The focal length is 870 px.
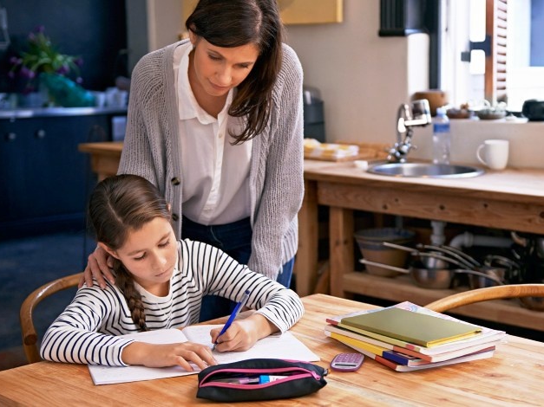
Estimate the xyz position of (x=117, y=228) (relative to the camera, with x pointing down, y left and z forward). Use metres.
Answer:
(0.05, 0.30, 1.73)

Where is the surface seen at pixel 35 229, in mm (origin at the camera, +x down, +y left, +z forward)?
(183, 1692, 6253)

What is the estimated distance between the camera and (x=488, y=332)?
155 cm

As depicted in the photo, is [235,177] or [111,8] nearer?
[235,177]

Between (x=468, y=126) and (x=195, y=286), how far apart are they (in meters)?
1.92

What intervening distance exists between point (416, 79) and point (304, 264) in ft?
3.11

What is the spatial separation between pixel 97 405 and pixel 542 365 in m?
0.75

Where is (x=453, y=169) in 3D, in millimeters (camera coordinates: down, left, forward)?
(-133, -705, 3391)

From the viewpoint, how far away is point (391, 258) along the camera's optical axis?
326 cm

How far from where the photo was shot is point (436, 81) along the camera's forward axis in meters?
3.72

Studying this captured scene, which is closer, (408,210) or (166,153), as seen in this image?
(166,153)

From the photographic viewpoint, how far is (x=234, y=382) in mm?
1365

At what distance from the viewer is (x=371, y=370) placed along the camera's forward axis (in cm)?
149

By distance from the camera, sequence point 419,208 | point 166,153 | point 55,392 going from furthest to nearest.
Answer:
point 419,208
point 166,153
point 55,392

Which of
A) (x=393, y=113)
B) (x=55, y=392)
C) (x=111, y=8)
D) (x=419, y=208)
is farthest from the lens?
(x=111, y=8)

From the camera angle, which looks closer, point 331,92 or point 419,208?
point 419,208

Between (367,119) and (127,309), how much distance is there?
7.36 feet

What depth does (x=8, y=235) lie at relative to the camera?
242 inches

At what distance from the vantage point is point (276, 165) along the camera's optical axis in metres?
2.06

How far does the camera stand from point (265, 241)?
6.70 ft

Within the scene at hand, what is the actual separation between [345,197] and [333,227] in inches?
6.2

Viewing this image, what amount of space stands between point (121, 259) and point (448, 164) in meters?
1.97

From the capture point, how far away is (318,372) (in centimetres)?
140
